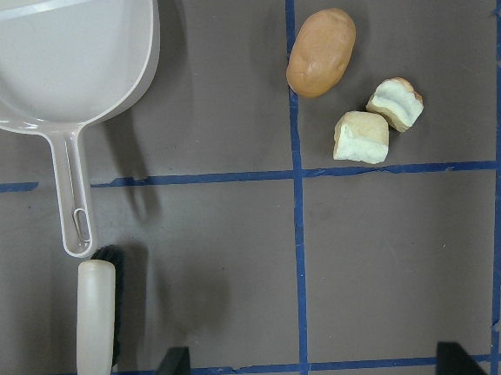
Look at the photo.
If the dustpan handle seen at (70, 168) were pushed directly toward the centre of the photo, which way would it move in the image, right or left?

right

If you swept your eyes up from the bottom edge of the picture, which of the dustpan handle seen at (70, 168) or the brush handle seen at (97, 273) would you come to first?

the brush handle

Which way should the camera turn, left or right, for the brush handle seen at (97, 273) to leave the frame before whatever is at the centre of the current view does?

right

